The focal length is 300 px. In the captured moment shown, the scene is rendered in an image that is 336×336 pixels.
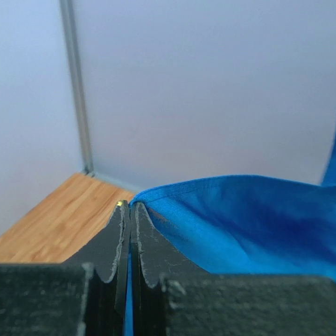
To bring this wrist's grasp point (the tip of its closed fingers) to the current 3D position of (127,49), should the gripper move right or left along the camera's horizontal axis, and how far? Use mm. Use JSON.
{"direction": "left", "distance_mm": 94}

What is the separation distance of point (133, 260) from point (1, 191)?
865 millimetres

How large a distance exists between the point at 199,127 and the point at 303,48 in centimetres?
31.7

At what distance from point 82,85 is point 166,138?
13.05 inches

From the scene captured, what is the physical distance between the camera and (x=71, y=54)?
900mm

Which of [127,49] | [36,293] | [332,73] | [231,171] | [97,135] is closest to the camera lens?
[36,293]

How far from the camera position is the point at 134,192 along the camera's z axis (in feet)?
3.626

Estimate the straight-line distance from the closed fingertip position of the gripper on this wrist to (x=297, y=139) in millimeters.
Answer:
720

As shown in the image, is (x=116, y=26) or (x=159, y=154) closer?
(x=116, y=26)

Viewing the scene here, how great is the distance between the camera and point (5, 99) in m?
0.735

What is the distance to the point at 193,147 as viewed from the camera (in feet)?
3.035

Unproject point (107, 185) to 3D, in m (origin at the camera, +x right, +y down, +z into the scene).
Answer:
(-0.212, 0.061, 1.033)

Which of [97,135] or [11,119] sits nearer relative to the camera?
[11,119]

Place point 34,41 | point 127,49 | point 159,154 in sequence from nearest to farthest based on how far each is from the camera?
point 34,41
point 127,49
point 159,154

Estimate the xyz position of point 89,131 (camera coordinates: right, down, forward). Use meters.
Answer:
(-0.286, -0.135, 1.081)

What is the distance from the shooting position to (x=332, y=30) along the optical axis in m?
0.630

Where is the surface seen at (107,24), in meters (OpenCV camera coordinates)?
(-0.168, -0.397, 0.821)

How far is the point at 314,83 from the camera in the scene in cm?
69.5

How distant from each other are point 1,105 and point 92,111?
0.335m

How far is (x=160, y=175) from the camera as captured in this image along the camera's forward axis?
104.7cm

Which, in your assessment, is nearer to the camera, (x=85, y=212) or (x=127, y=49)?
(x=127, y=49)

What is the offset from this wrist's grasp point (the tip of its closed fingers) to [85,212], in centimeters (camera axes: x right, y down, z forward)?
(-24.2, 11.8, 78.2)

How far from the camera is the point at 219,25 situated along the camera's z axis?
27.88 inches

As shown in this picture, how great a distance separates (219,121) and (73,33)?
0.501 m

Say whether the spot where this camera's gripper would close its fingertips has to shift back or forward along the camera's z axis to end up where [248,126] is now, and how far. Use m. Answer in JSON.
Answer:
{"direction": "forward", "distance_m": 0.668}

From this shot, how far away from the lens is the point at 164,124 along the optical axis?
36.42 inches

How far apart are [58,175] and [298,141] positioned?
74.7cm
